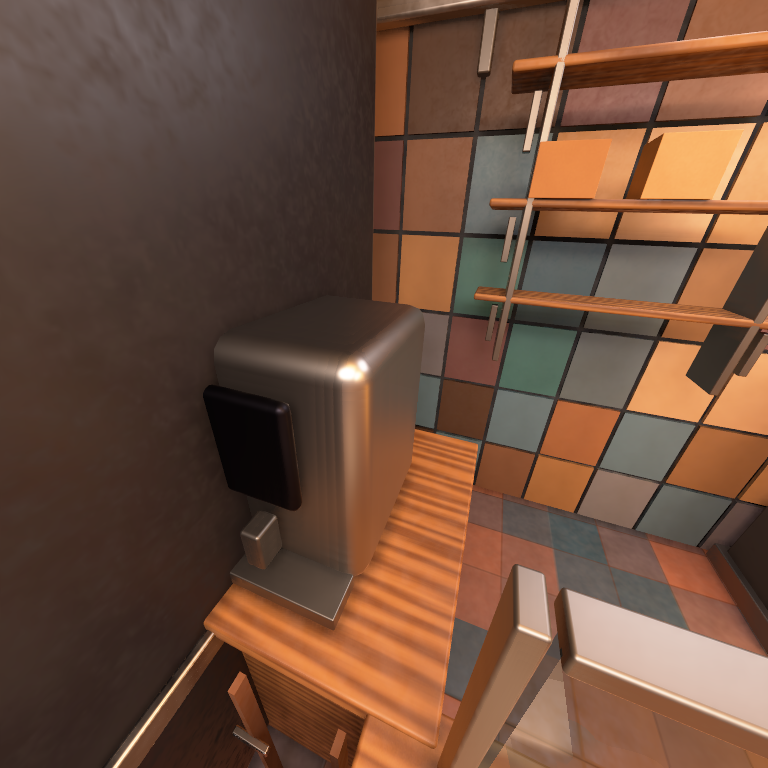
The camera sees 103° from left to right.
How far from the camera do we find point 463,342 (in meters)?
1.98

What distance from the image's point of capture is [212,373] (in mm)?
651

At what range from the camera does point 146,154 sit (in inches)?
18.16

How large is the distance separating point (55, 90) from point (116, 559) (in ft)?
2.26

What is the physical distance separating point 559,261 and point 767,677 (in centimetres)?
176.2

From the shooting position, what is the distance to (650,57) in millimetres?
923

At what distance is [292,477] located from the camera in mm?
665

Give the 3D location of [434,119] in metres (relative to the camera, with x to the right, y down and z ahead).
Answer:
(0.258, -1.350, 1.541)

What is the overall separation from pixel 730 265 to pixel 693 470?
1.19 metres

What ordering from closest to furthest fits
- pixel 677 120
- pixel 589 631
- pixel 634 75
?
pixel 589 631 → pixel 634 75 → pixel 677 120

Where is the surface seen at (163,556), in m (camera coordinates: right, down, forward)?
(-0.454, 0.355, 0.621)

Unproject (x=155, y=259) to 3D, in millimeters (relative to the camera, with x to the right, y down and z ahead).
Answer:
(-379, -207, 501)

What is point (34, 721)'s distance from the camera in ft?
1.52

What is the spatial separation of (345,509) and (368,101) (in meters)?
1.33

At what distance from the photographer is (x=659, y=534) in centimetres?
207.7

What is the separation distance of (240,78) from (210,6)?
8.9 centimetres

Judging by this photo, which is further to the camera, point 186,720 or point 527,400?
point 527,400

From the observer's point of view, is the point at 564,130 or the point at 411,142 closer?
the point at 564,130

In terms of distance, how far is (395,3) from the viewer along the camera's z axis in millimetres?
1348

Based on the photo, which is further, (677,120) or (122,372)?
(677,120)

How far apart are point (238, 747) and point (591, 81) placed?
2.65 meters

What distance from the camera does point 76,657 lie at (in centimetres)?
50.1

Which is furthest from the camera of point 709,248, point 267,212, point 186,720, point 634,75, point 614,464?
point 614,464
